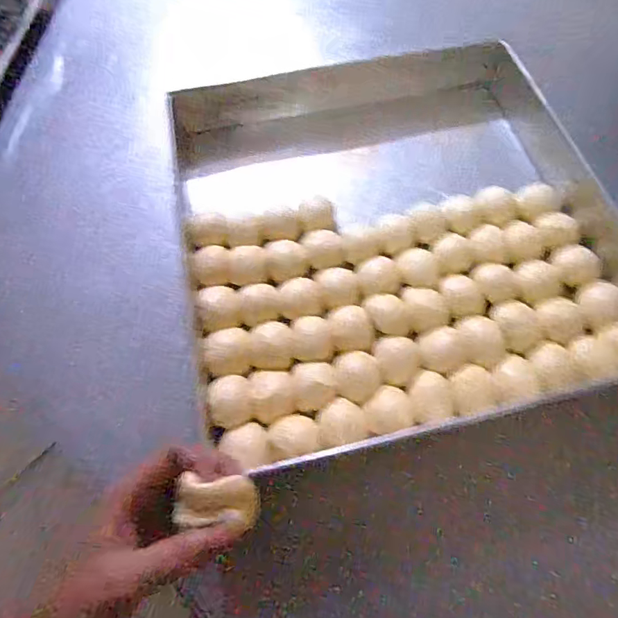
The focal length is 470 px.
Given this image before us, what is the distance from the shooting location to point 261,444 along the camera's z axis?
16.02 inches

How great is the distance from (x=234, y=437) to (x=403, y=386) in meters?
0.15

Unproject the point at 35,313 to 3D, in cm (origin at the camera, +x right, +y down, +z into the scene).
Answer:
(-35.2, 0.4, 63.3)

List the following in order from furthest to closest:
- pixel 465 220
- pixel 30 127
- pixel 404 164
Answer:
1. pixel 30 127
2. pixel 404 164
3. pixel 465 220

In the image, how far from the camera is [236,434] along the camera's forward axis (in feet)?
1.34

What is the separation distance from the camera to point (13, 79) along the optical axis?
591mm

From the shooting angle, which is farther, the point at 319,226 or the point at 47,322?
the point at 47,322

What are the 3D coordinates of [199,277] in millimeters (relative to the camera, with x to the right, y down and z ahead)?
(-102, -31, 453)

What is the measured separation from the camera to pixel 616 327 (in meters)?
0.43

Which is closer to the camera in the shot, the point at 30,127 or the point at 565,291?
the point at 565,291

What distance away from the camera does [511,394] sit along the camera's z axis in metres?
0.41

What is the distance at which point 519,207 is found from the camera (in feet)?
1.58

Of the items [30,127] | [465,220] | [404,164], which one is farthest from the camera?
[30,127]

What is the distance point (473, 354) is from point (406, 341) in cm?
6.0

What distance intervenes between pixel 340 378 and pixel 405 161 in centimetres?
28.2

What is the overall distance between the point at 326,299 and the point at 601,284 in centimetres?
26.4

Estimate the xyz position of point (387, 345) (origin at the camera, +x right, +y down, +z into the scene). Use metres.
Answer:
(0.073, 0.032, 0.434)

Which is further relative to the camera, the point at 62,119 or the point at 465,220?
the point at 62,119

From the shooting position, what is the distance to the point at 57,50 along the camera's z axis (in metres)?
0.64

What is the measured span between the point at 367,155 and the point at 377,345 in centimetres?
24.7

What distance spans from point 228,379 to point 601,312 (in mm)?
347

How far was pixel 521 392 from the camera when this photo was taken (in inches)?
16.09

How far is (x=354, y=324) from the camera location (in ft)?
1.47
